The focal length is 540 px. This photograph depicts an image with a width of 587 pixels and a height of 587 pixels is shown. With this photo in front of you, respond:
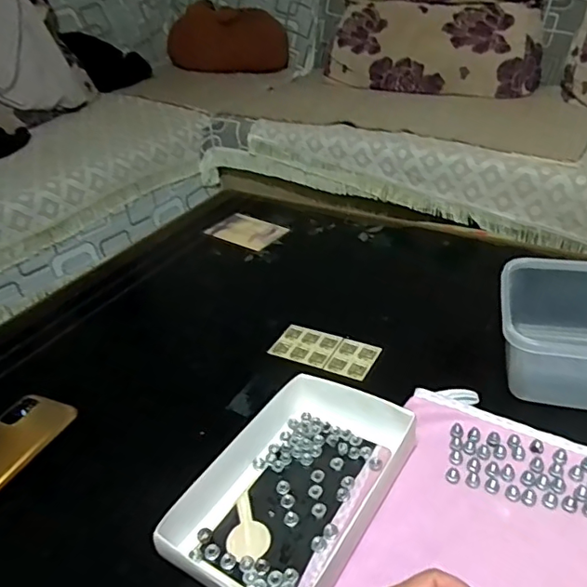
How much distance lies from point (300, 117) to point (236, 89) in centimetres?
23.9

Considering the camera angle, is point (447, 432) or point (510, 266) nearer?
point (447, 432)

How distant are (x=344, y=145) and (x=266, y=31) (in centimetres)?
70.7

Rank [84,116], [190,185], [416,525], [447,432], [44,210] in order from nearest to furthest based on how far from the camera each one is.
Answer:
[416,525]
[447,432]
[44,210]
[84,116]
[190,185]

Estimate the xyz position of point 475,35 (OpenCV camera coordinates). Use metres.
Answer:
(0.530, -0.746, 1.507)

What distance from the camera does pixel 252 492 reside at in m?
0.491

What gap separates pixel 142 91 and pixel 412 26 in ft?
2.681

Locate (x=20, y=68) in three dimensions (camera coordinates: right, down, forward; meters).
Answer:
(-0.589, -0.491, 1.233)

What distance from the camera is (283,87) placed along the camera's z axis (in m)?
1.694

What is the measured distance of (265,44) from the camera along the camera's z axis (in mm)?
1798

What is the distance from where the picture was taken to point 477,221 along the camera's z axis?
4.115ft

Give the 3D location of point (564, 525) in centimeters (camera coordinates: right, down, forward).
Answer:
(22.2, 19.0, 42.3)

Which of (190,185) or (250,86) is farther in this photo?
(250,86)

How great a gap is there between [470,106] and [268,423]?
1.299 m

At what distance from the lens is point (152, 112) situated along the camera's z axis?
4.798 ft

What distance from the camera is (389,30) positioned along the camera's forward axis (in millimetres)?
1583

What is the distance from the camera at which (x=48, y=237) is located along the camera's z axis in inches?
46.84

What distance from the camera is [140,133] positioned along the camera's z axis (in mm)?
1357

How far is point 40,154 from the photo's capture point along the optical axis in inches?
47.84

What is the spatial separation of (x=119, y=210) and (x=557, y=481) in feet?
3.787

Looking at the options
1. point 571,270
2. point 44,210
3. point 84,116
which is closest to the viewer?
point 571,270

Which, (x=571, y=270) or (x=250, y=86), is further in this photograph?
(x=250, y=86)

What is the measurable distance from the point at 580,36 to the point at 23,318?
1.604 metres
